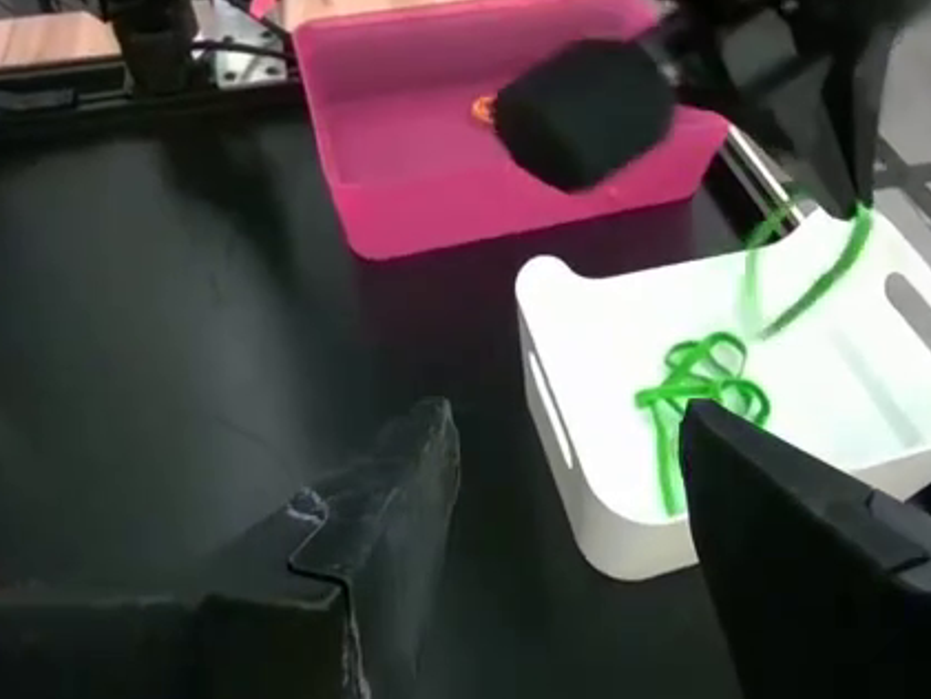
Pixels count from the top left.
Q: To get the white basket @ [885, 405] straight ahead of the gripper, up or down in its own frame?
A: In gripper coordinates, the vertical direction toward the white basket @ [885, 405] is down.
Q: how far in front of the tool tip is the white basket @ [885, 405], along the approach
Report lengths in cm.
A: The remaining forward travel before the fingers are even with the white basket @ [885, 405] is 22.5 centimeters.
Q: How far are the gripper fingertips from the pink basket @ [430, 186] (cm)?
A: Measured from the fingertips, the pink basket @ [430, 186] is 31.3 centimeters away.
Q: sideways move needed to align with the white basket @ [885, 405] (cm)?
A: For the fingers to line up with the white basket @ [885, 405], the hand should shift 17.7 centimeters right.
